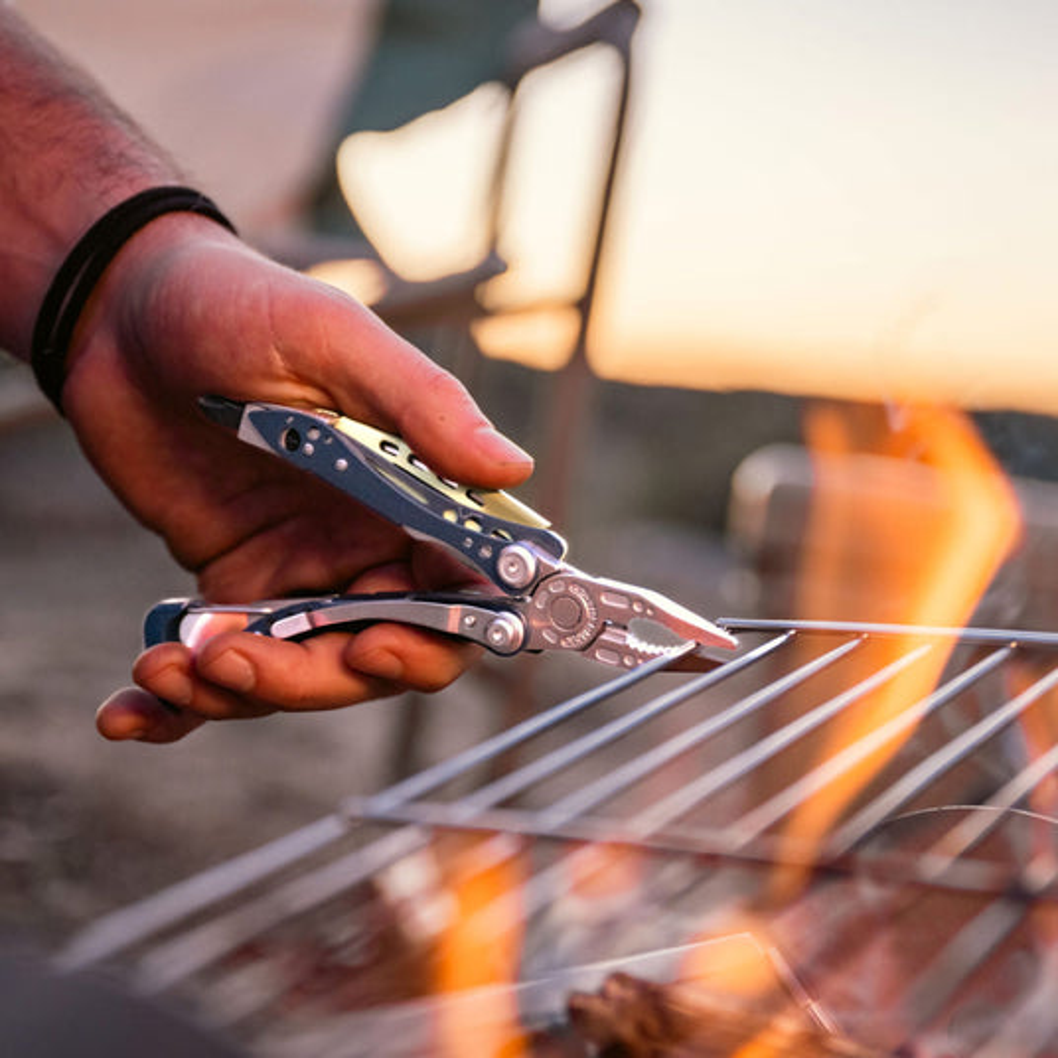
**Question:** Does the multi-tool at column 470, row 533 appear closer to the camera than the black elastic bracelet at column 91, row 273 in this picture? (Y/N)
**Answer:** Y

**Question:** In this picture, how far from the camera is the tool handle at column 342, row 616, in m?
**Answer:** Estimated at 0.486 m.

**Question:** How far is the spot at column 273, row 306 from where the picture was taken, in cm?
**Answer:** It's about 52.0 cm away.

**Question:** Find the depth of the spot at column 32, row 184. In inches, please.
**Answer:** Maybe 23.9 in.

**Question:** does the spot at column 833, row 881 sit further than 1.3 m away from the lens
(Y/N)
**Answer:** N

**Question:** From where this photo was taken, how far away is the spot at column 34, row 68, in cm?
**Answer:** It's 63.0 cm away.

